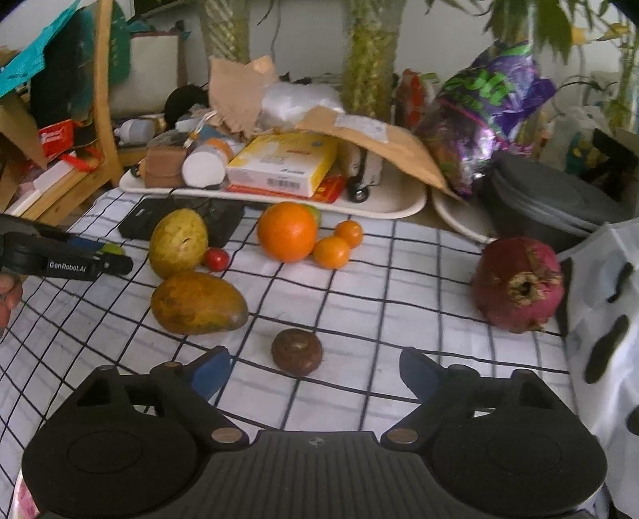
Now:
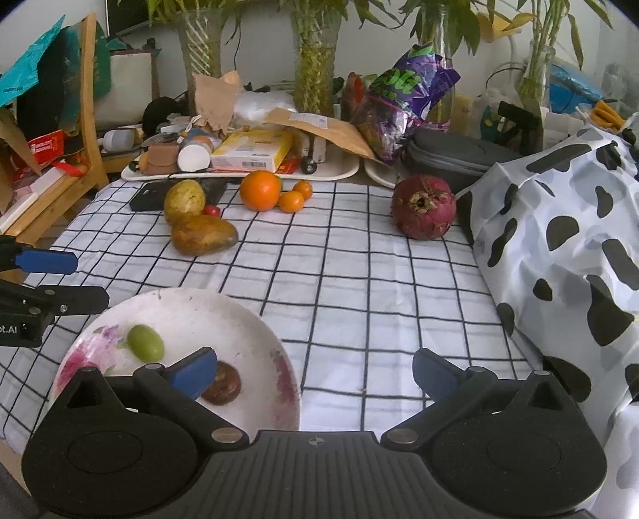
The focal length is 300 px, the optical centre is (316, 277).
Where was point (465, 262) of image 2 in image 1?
[556, 367]
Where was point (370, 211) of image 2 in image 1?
[441, 274]
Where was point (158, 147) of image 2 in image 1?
[158, 152]
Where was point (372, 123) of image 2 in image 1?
[446, 140]
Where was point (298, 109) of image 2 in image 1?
[346, 109]
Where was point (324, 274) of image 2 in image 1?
[372, 392]
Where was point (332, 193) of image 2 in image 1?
[390, 238]
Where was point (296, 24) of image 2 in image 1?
[347, 0]
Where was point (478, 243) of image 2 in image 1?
[573, 336]
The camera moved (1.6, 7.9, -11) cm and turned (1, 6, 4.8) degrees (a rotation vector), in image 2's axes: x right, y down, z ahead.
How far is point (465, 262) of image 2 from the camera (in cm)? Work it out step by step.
In image 1: (556, 367)
Lens distortion: too large to triangulate
Depth: about 31.1 cm
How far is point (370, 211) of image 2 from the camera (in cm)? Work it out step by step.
In image 1: (441, 274)
Lens distortion: too large to triangulate
Depth: about 37.6 cm
